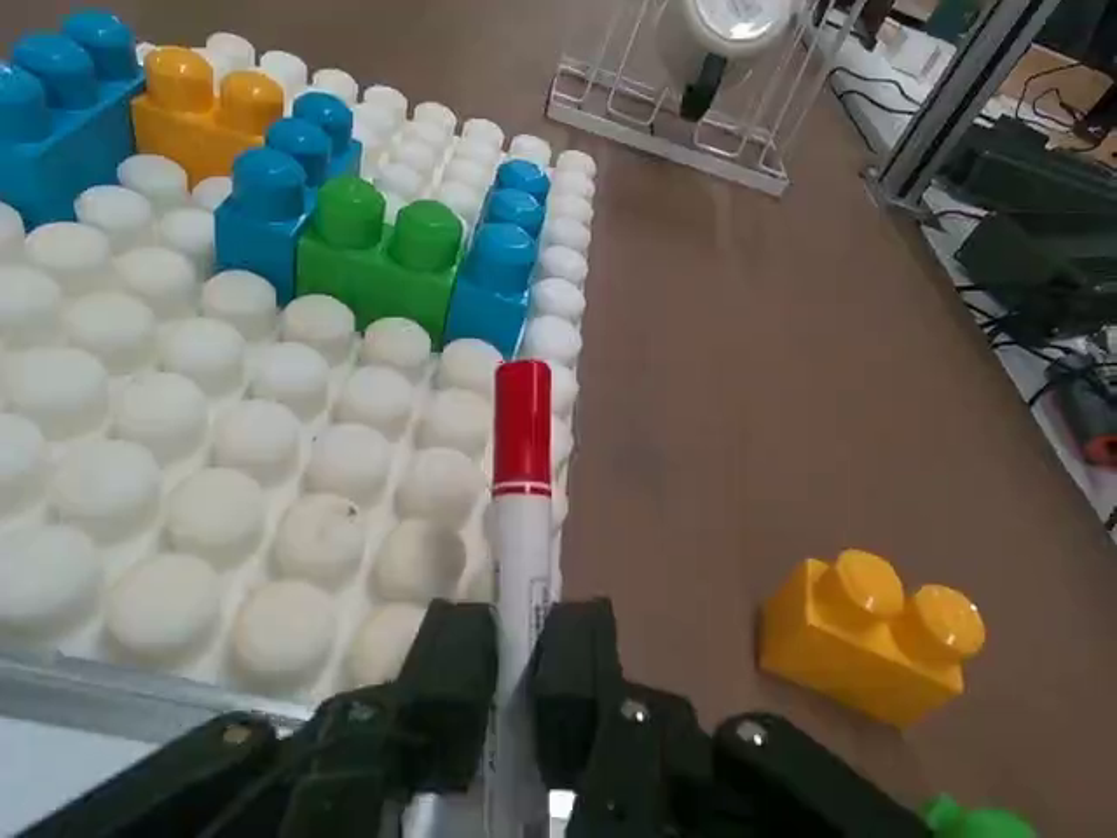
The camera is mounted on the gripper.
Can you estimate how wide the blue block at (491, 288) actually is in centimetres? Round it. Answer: 3
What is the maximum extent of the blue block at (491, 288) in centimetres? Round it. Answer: 5
